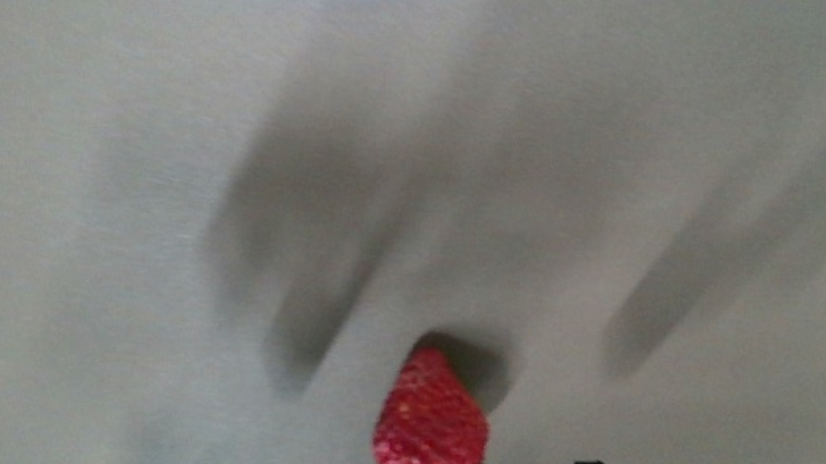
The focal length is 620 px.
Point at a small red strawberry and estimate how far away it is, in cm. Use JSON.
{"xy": [428, 439], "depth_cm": 14.7}
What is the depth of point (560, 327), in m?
0.166
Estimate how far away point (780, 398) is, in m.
0.179
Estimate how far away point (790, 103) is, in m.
0.142
